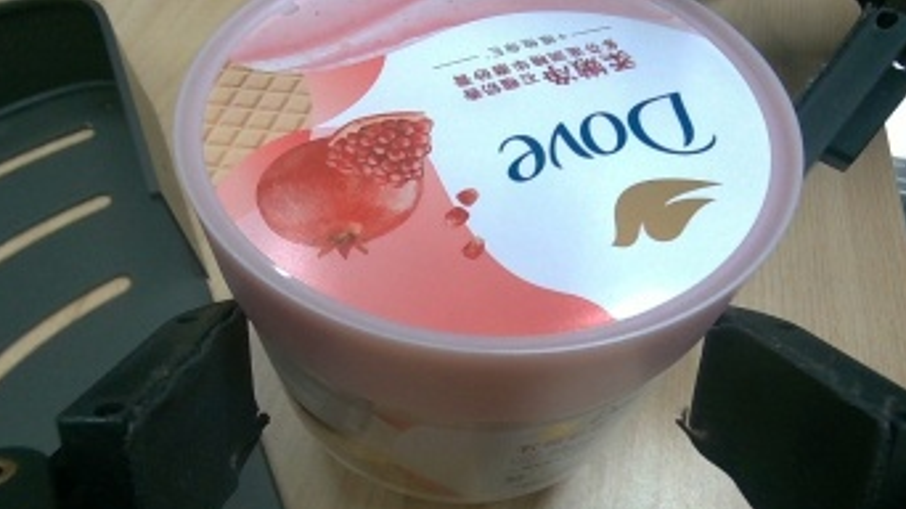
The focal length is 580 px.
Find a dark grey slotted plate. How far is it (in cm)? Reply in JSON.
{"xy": [35, 43], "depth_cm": 21.4}
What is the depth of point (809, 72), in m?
0.24
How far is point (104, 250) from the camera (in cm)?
19.2
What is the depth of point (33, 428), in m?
0.16
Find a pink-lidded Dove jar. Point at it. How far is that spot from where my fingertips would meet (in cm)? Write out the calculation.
Where the fingertips would meet: pixel (470, 354), depth ≈ 11.4 cm
Pink-lidded Dove jar: pixel (494, 173), depth ≈ 7.4 cm
Forward = object depth - fingertip depth = 7.4 - 11.4 = -4.0 cm
Right of the fingertips ≈ 0.0 cm
Down from the fingertips ≈ -2.6 cm
Straight-line distance = √(forward² + right² + down²) = √((-4.0)² + 0.0² + (-2.6)²) = 4.8 cm
